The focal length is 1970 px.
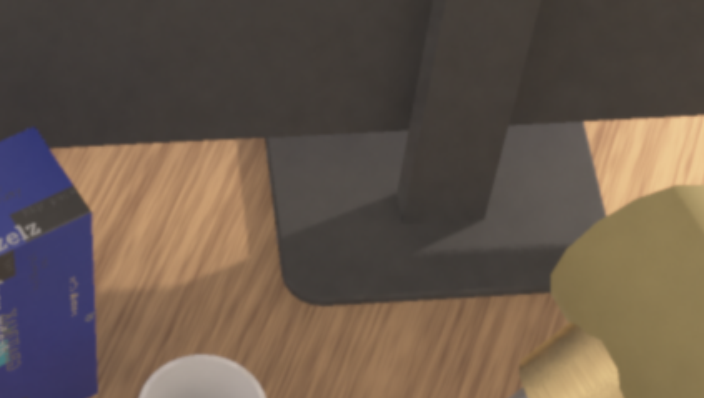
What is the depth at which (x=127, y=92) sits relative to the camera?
118.9cm

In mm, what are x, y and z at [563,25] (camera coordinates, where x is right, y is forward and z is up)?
(127, 1190, 104)

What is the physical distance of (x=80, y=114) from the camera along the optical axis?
1.201 meters

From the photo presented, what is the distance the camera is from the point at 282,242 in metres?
1.283

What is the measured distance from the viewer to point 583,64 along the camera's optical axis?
1.224 meters

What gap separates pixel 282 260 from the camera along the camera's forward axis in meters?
1.276

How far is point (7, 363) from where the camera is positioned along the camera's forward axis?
112.5 centimetres

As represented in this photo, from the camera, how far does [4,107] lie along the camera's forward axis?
118.6cm

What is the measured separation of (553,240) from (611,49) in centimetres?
15.0

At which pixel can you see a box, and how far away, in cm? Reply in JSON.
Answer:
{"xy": [15, 280], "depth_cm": 106.2}

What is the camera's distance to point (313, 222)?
4.246 feet

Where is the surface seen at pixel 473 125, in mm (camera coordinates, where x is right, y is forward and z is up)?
(75, 1217, 45)
